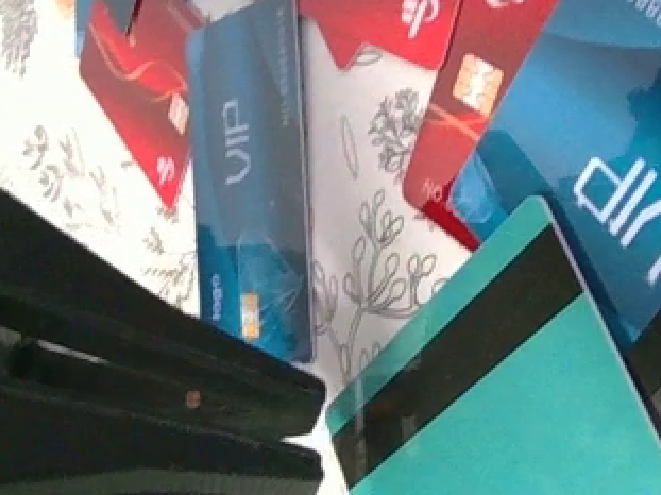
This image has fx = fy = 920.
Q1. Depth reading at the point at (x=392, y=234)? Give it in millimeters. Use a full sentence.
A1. Along the camera's viewing axis, the point at (x=392, y=234) is 183 millimetres out.

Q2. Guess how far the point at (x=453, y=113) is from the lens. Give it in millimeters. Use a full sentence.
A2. The distance between the lens and the point at (x=453, y=113) is 167 millimetres.

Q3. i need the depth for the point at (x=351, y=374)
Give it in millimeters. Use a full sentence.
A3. In this image, the depth of the point at (x=351, y=374) is roughly 196 millimetres.

